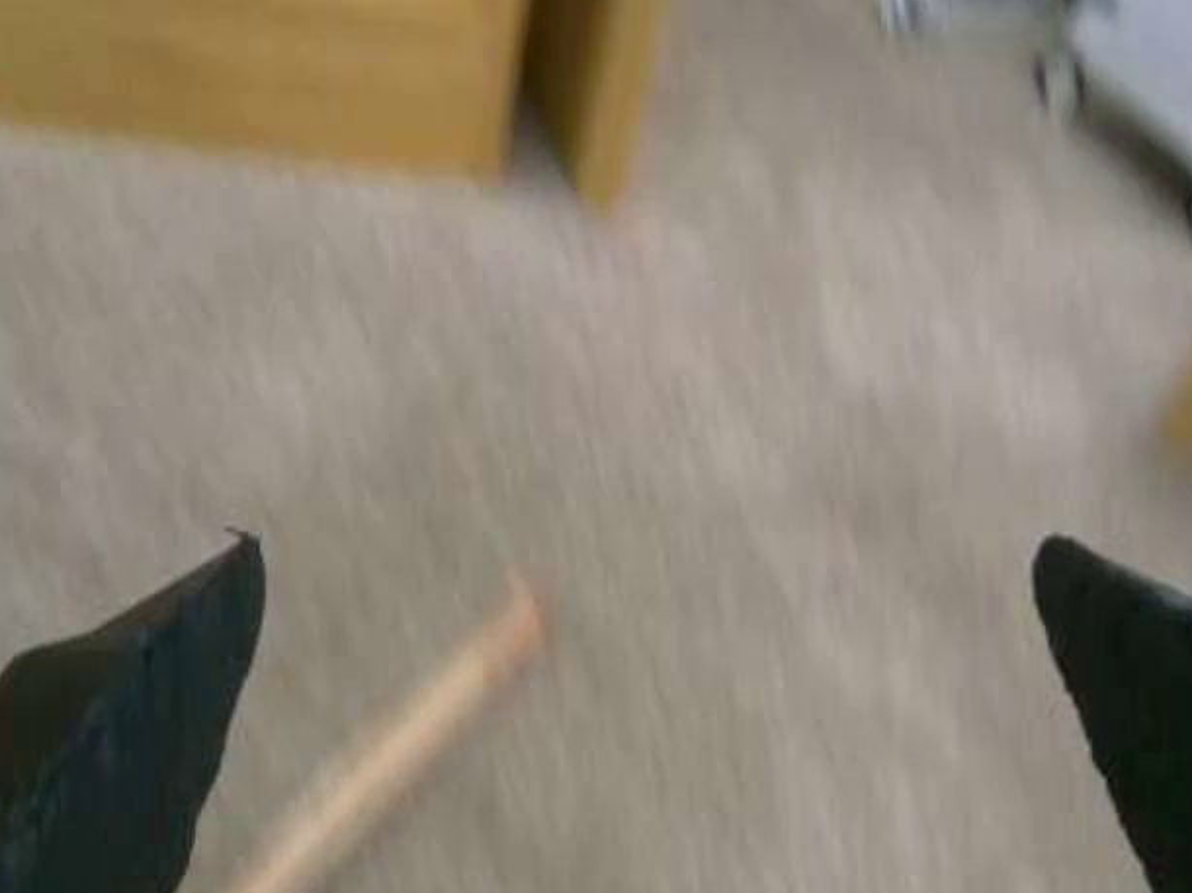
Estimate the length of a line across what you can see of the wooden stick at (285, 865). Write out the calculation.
True span ≈ 2.6 cm
Endpoints: (261, 844), (315, 892)
Apparent span = sqrt((315 - 261)^2 + (892 - 844)^2) = 72 px
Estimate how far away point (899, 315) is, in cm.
79.5
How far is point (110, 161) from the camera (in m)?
0.588
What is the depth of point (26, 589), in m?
0.402
